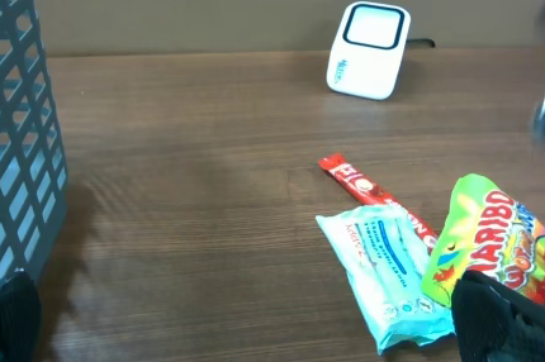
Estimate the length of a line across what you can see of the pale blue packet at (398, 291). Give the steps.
Real size ≈ 11.4 cm
Edge pixels: (359, 208), (423, 345)
Apparent size = √((423 - 359)² + (345 - 208)²) = 151 px
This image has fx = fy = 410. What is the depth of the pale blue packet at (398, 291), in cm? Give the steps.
Depth = focal length · real size / apparent size = 410 · 11.4 / 151 = 31.0 cm
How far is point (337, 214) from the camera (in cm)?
36.6
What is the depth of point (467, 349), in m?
0.09
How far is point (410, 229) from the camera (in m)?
0.35
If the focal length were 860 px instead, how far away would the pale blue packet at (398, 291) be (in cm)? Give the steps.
Depth = focal length · real size / apparent size = 860 · 11.4 / 151 = 64.9 cm
